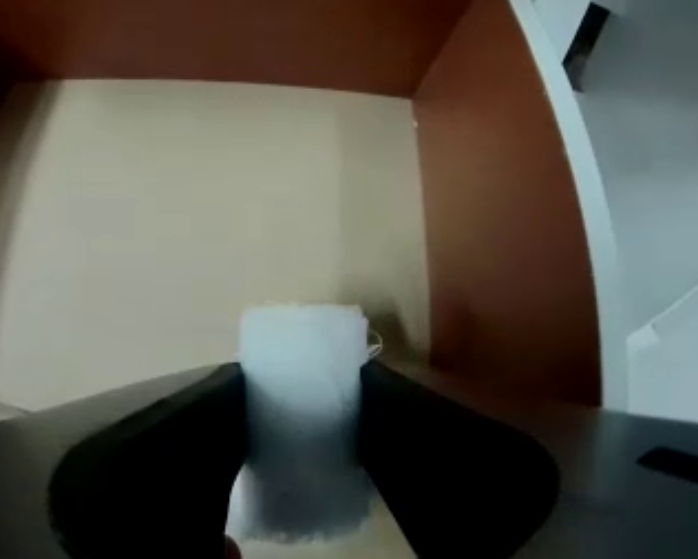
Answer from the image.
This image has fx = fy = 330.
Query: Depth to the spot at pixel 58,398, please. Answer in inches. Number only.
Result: 5.0
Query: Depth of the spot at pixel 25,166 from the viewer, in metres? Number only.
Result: 0.130
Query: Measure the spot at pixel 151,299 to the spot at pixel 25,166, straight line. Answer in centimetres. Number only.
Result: 11.5
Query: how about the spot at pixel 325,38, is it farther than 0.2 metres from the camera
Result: No.
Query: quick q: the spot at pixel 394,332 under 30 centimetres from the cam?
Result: Yes.
